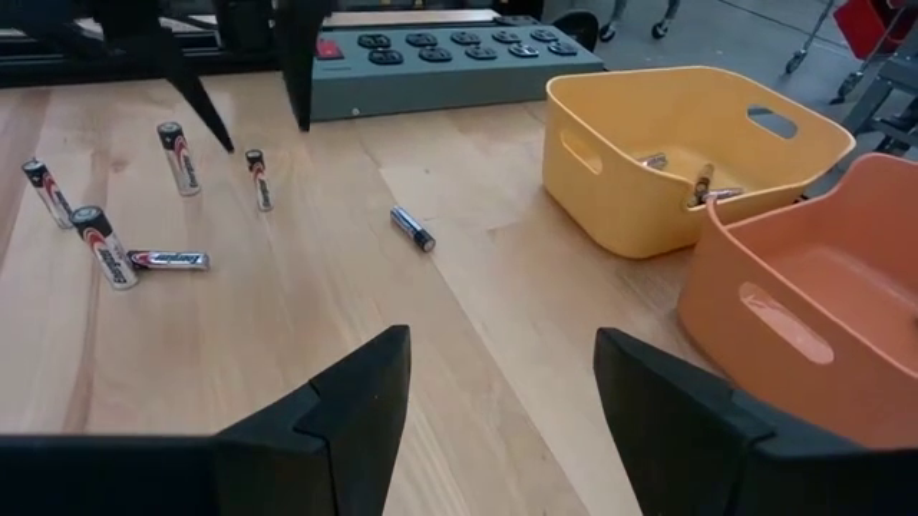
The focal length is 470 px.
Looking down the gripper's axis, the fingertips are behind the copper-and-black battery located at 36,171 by 6 inches.
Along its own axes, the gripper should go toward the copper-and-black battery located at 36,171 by 10 inches left and 0 inches up.
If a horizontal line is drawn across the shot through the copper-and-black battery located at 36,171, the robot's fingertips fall below it.
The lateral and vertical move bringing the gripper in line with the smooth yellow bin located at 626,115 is 5 inches right and 1 inch up.
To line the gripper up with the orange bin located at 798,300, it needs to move 5 inches right.
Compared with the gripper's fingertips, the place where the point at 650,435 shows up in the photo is lower.
